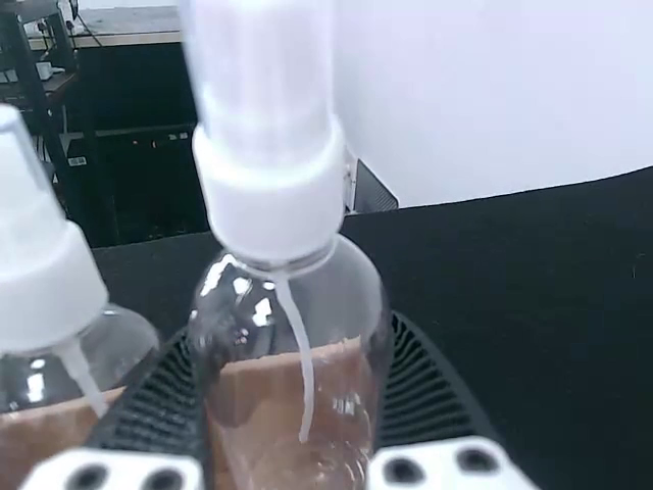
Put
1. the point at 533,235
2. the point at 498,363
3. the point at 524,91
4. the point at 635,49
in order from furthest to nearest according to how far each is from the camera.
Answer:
the point at 524,91
the point at 635,49
the point at 533,235
the point at 498,363

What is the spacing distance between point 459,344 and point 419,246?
0.076 metres

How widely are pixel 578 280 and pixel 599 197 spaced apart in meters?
0.103

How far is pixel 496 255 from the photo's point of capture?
0.283 meters

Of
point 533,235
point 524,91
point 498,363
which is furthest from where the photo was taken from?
point 524,91

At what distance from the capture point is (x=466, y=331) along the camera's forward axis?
0.759 ft

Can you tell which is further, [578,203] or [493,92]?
[493,92]

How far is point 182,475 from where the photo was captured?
0.075 meters

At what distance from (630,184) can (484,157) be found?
42.8cm

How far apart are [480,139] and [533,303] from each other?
1.889 ft

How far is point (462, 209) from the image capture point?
1.054ft

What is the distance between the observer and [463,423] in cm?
8.6

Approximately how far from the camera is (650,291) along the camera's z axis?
0.863ft

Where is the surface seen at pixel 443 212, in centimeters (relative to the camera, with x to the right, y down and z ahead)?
(8.4, -1.8, 31.6)

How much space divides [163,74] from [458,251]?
1.507 m

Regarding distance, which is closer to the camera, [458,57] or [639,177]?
[639,177]

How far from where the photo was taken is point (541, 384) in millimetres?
209

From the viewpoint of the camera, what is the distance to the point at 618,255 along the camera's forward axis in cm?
28.8

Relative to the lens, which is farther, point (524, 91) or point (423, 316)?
point (524, 91)

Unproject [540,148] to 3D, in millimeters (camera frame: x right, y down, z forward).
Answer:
(301, -125, 637)

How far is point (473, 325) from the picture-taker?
0.235 metres

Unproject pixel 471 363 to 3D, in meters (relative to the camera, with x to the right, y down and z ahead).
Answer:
(0.071, 0.058, 0.216)

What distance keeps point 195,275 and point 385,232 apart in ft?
0.394
